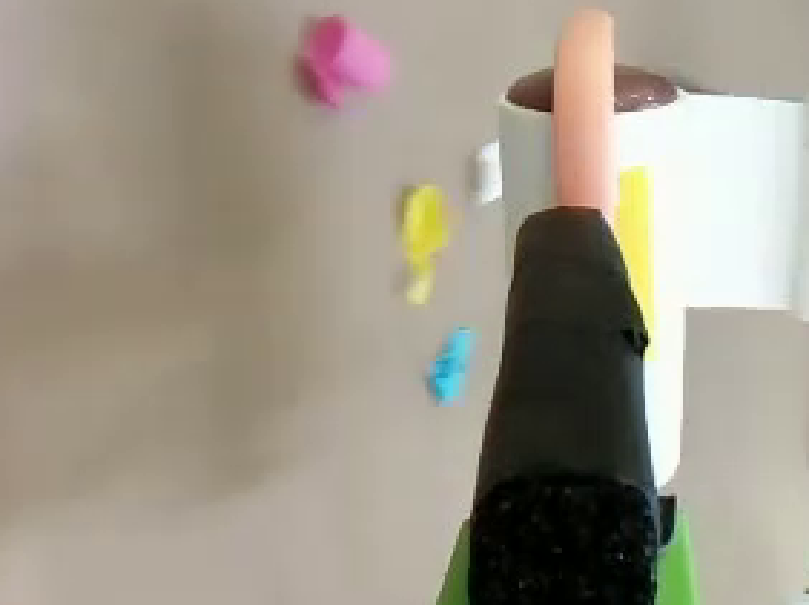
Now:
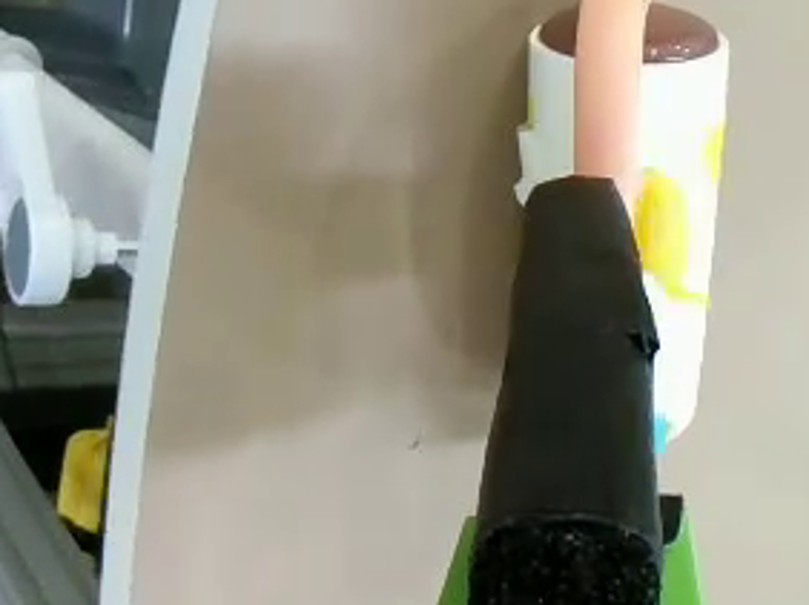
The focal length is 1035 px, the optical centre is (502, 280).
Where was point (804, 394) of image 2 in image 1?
hidden
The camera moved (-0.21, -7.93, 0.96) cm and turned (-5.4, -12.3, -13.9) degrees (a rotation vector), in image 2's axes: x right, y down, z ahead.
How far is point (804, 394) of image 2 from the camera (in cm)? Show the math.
In image 1: hidden, so can't triangulate
Depth ≈ 41.3 cm
